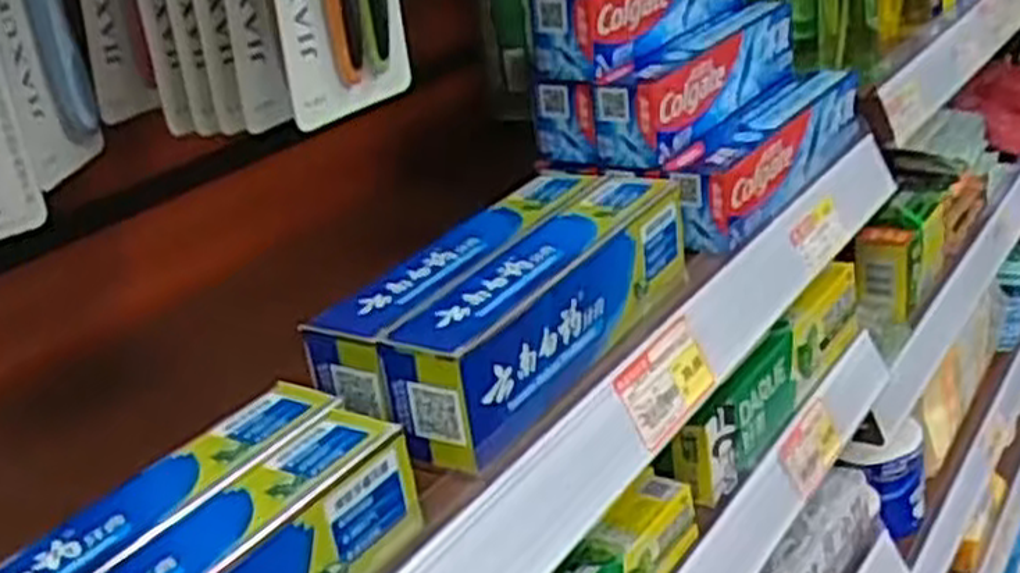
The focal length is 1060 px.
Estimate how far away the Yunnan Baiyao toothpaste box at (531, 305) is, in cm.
47.2
